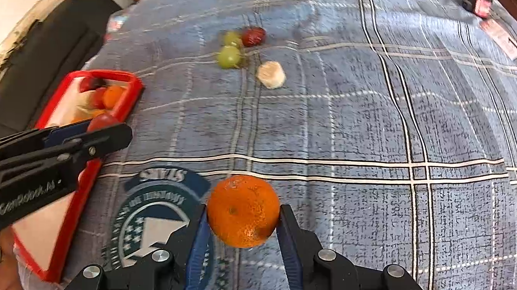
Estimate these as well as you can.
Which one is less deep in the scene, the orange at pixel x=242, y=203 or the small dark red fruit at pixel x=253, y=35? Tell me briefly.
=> The orange is closer to the camera.
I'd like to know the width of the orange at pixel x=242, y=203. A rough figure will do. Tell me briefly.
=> Probably around 3 centimeters.
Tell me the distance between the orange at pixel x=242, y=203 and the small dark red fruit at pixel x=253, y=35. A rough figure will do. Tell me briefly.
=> ~23 centimeters
